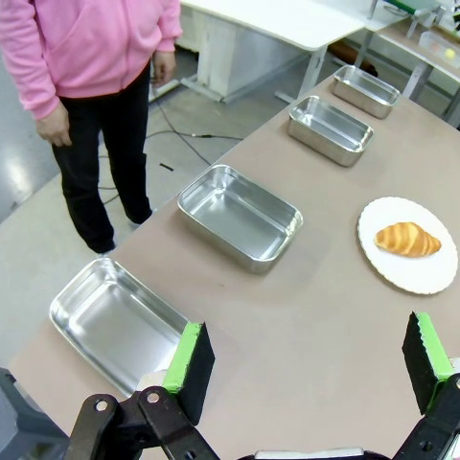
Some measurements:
Which way should the gripper drift, left or right, to steer clear of the white plate at pixel (421, 275)?

left

Ignoring the half of the frame that the white plate at pixel (421, 275) is in, which half remains to look at, left or right?

left

